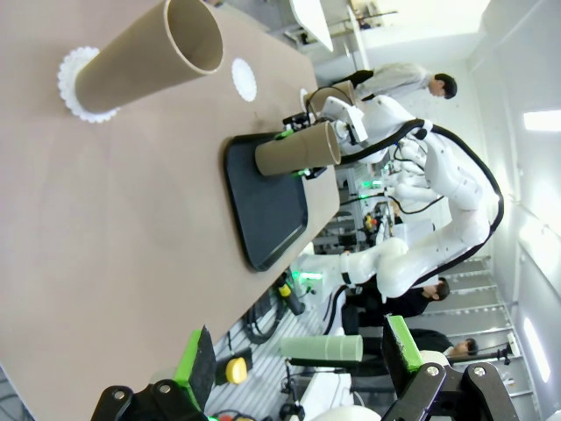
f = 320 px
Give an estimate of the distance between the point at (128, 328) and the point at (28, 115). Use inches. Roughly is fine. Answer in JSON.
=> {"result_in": 10}
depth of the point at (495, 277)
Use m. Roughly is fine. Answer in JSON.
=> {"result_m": 4.21}
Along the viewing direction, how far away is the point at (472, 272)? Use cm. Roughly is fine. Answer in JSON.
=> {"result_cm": 460}
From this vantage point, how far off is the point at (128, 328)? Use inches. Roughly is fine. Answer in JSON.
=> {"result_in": 13}
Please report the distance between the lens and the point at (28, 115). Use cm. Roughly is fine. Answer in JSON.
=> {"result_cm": 23}
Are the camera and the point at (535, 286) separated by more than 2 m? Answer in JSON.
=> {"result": true}
